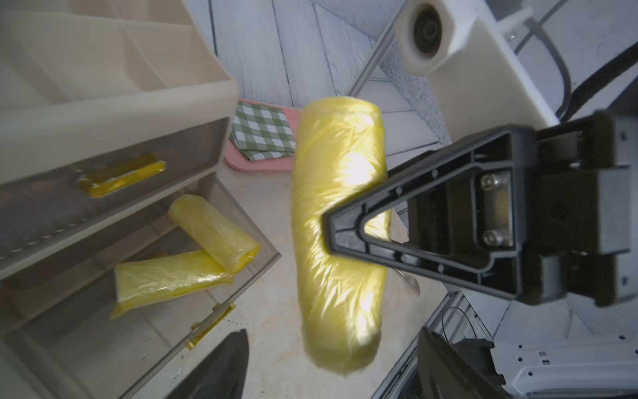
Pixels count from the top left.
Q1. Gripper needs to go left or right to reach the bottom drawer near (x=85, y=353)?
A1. left

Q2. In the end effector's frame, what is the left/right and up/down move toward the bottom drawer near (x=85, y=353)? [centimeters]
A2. left: 25.7cm; down: 14.4cm

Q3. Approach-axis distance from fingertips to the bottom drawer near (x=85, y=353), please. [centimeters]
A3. 8.5cm

